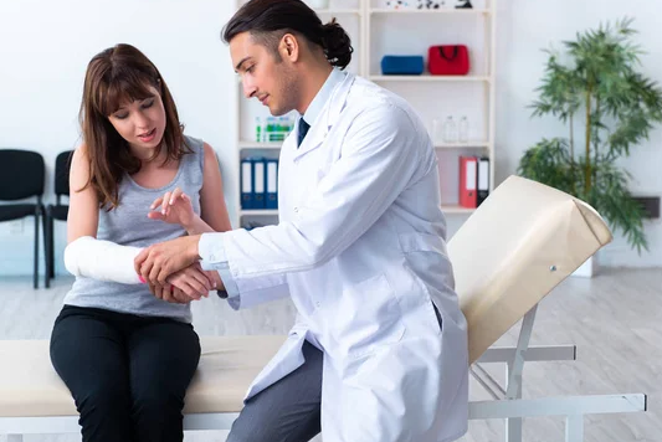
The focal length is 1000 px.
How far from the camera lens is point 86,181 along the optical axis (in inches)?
86.8

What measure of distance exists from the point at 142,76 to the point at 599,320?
263 cm

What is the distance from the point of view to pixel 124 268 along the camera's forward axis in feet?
6.59

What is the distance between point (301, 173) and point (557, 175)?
133 inches

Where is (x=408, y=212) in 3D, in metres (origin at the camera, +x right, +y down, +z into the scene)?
(0.14, -0.01, 1.83)

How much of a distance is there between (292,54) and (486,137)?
3670 mm

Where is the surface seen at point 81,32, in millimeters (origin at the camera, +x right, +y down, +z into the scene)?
(-1303, -982, 5212)

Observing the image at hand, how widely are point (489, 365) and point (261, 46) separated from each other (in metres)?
2.09

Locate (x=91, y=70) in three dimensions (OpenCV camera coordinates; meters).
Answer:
(-0.53, -0.33, 2.19)

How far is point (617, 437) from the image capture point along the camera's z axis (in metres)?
2.83

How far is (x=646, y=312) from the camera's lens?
435 centimetres

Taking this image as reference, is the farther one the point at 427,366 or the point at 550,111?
the point at 550,111

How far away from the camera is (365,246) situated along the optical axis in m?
1.81

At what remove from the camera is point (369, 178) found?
5.71 feet

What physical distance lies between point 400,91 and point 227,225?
318cm

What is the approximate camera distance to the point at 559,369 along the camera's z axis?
11.4ft

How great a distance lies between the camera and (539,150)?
5112mm

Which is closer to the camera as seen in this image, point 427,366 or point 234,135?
point 427,366

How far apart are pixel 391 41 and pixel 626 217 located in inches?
60.3

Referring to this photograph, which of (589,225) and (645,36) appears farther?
(645,36)

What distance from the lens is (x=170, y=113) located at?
229 cm
